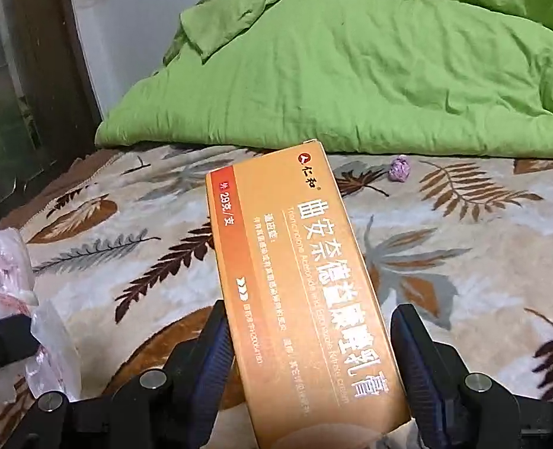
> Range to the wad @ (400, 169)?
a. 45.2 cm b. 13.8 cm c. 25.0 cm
a
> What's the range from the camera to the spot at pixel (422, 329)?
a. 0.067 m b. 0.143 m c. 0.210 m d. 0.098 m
d
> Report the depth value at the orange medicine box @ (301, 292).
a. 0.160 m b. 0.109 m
b
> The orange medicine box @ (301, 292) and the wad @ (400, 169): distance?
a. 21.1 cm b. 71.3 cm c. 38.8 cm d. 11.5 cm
c
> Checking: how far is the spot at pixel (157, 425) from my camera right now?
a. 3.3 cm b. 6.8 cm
b
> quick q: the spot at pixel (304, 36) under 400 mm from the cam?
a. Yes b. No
b
